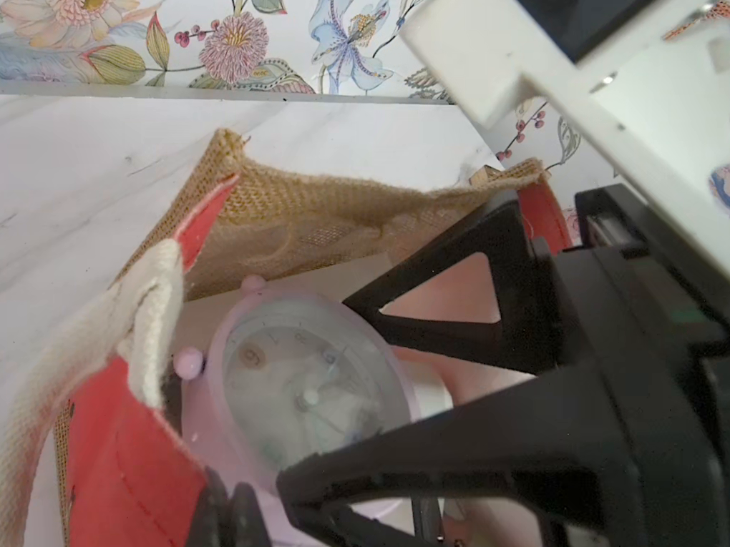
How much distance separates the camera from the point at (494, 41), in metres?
0.105 metres

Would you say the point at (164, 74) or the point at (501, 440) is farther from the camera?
The point at (164, 74)

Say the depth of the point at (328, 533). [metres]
0.122 metres

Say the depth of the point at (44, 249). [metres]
0.314 metres

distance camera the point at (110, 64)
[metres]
0.430 metres

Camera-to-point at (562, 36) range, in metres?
0.113 metres

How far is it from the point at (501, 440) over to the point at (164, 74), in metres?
0.508 metres

